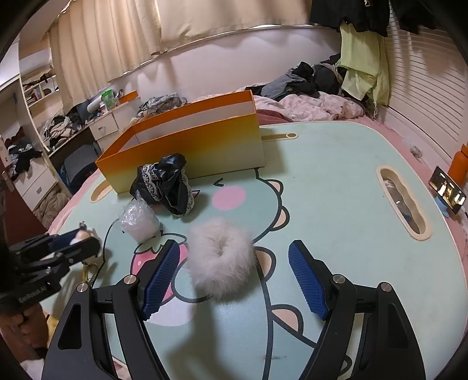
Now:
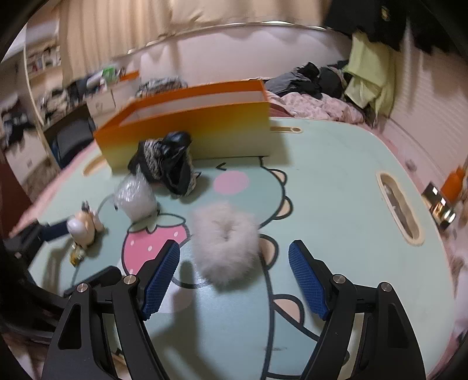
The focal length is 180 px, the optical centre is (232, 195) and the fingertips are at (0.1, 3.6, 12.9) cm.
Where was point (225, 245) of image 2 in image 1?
[218, 261]
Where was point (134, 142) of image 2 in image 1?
[135, 167]
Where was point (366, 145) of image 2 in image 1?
[365, 141]
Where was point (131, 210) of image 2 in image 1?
[135, 233]
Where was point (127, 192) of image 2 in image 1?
[130, 216]
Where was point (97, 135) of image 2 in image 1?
[99, 163]
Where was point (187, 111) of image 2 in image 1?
[182, 131]
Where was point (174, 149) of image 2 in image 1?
[169, 172]
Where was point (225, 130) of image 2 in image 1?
[218, 147]
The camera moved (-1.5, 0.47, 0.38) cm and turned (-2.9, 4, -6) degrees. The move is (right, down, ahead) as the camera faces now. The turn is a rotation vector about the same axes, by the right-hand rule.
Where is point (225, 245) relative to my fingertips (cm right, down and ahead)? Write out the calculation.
Match in image 1: (218, 261)
Lens distortion: small
Without the rotation = (218, 261) rotated by (2.9, -4, 6) degrees = (199, 249)
Shift in x = 199 − 225 = -26 px
Pixels from centre = 199 − 232 = -33 px
Depth = (focal length × move right − pixels from centre × move ahead) ÷ shift = (180 × (-1.5) − (-33) × 0.38) ÷ (-26) = (-270 − (-12.54)) ÷ (-26) = -257.46 ÷ (-26) = 9.9 cm
Right of the camera = (x − centre x) × depth ÷ focal length = (225 − 232) × 9.9 ÷ 180 = -0.4 cm
Down from the camera = (y − centre y) × depth ÷ focal length = (245 − 195) × 9.9 ÷ 180 = 2.8 cm
From the fingertips = (right, down, depth) − fingertips = (-0.4, 2.8, 9.9) − (0.1, 3.6, 12.9) = (-0.5, -0.8, -3.0) cm
Is that point where the fingertips would close? maybe
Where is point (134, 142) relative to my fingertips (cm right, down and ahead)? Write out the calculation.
Match in image 1: (135, 167)
Lens distortion: too large to triangulate
Depth ≈ 19.3 cm
Right of the camera ≈ -12.1 cm
Down from the camera ≈ -6.6 cm
From the fingertips = (right, down, depth) − fingertips = (-12.1, -6.6, 19.3) − (0.1, 3.6, 12.9) = (-12.2, -10.2, 6.4) cm
Is that point where the fingertips would close? no
